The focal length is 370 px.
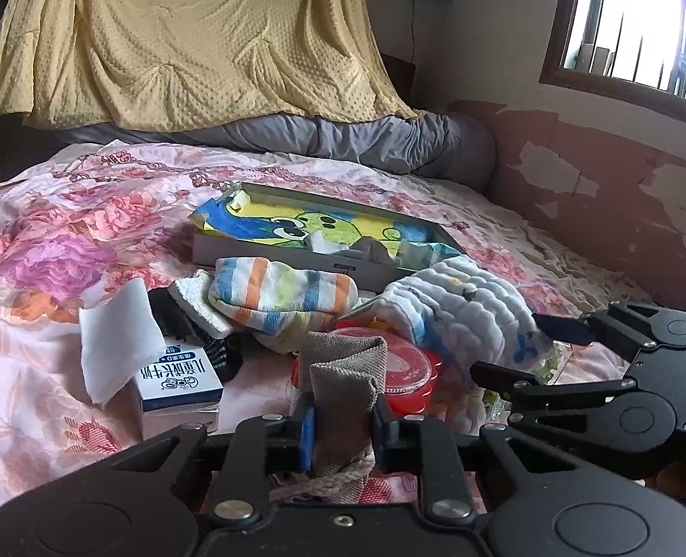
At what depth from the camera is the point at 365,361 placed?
5.14 inches

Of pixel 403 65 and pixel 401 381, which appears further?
pixel 403 65

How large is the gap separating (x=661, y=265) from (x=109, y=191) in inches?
51.48

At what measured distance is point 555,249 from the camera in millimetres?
884

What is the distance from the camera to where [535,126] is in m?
1.199

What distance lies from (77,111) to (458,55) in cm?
167.2

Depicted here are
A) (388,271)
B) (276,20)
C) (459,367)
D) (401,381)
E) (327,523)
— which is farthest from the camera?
(276,20)

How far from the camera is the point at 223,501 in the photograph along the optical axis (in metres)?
0.057

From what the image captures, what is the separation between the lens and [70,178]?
540 millimetres

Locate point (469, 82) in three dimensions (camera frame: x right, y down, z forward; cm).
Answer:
(58.8, -94.5, 151.7)

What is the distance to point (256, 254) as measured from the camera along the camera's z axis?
0.394m

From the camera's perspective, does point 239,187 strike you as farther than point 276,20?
No

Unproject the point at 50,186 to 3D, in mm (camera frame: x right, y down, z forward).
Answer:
(-501, -176, 482)

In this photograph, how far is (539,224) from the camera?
3.903ft

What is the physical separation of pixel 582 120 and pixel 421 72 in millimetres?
1081

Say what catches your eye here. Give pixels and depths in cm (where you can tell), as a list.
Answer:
- flat box (273, 251)
- milk carton (181, 379): 20.0 cm
- striped sock (285, 295): 28.8 cm
- rope tie (344, 379)

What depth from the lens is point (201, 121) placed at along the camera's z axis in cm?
101.3

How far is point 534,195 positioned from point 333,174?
0.772 meters
